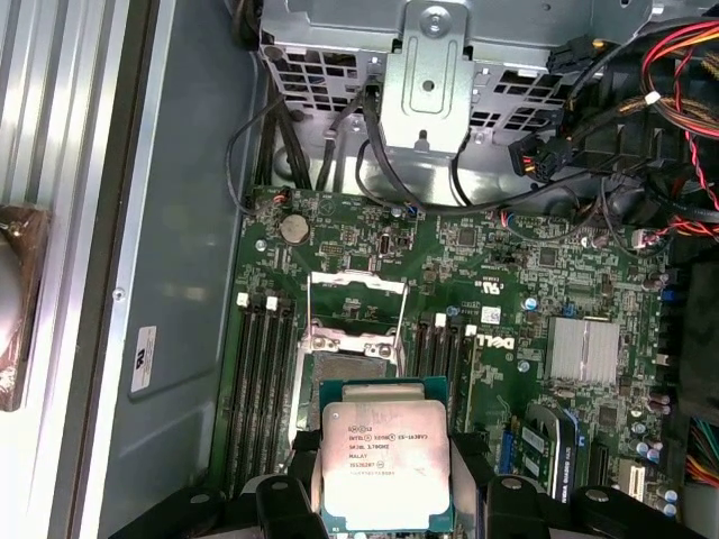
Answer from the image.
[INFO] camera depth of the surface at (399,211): 319 mm.
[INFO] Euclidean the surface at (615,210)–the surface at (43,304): 433 mm.
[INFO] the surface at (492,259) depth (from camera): 316 mm.
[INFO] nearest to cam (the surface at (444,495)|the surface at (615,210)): The surface at (444,495).
